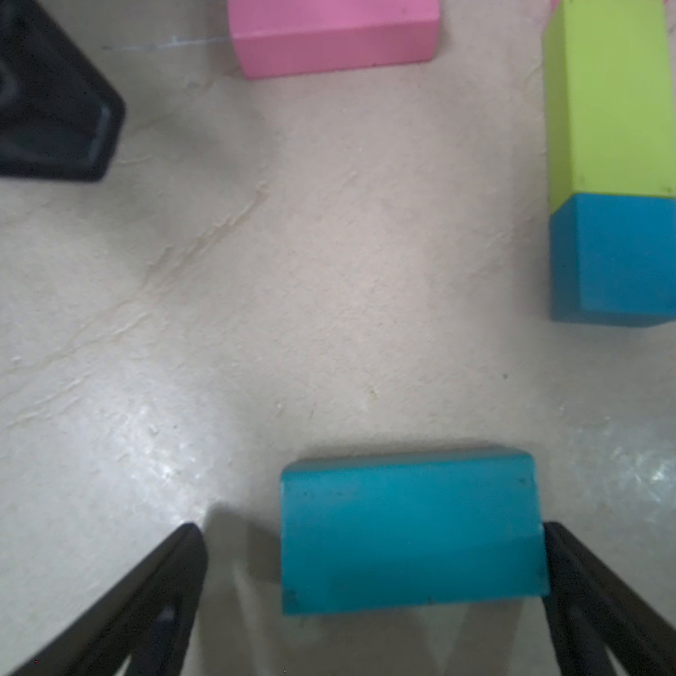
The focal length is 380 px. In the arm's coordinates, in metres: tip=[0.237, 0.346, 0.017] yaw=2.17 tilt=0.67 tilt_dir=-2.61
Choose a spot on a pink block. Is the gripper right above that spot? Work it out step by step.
Pink block: pixel (292, 36)
Going straight down, the gripper lands at: (373, 552)
Gap right in the image: about -0.025 m
Gap up in the image: about 0.131 m
Image right, in the arm's axes = (cos(yaw), sin(yaw)) = (cos(2.17), sin(2.17)) = (-0.564, 0.826)
Image up, in the arm's axes = (-sin(yaw), cos(yaw)) = (-0.826, -0.564)
Move = gap right * image right + gap up * image up = -0.025 * (-0.564, 0.826) + 0.131 * (-0.826, -0.564) = (-0.094, -0.095) m
Target = tip + move = (0.237, 0.346) + (-0.094, -0.095) = (0.143, 0.251) m
Length of the move = sqrt((-0.094)^2 + (-0.095)^2) = 0.134 m
Lined up (within 0.02 m)? 0.134 >= 0.02, so no
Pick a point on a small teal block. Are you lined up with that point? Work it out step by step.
Small teal block: pixel (416, 529)
Going straight down, the gripper lands at: (373, 552)
Gap right in the image: about 0.010 m
Gap up in the image: about 0.007 m
Image right, in the arm's axes = (cos(yaw), sin(yaw)) = (cos(2.17), sin(2.17)) = (-0.564, 0.826)
Image up, in the arm's axes = (-sin(yaw), cos(yaw)) = (-0.826, -0.564)
Move = gap right * image right + gap up * image up = 0.010 * (-0.564, 0.826) + 0.007 * (-0.826, -0.564) = (-0.011, 0.004) m
Target = tip + move = (0.237, 0.346) + (-0.011, 0.004) = (0.226, 0.350) m
Length of the move = sqrt((-0.011)^2 + 0.004^2) = 0.012 m
Lined up (within 0.02 m)? 0.012 < 0.02, so yes
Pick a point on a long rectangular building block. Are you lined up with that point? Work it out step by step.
Long rectangular building block: pixel (611, 123)
Going straight down, the gripper lands at: (373, 552)
Gap right in the image: about 0.064 m
Gap up in the image: about 0.105 m
Image right, in the arm's axes = (cos(yaw), sin(yaw)) = (cos(2.17), sin(2.17)) = (-0.564, 0.826)
Image up, in the arm's axes = (-sin(yaw), cos(yaw)) = (-0.826, -0.564)
Move = gap right * image right + gap up * image up = 0.064 * (-0.564, 0.826) + 0.105 * (-0.826, -0.564) = (-0.123, -0.006) m
Target = tip + move = (0.237, 0.346) + (-0.123, -0.006) = (0.114, 0.340) m
Length of the move = sqrt((-0.123)^2 + (-0.006)^2) = 0.123 m
Lined up (within 0.02 m)? 0.123 >= 0.02, so no
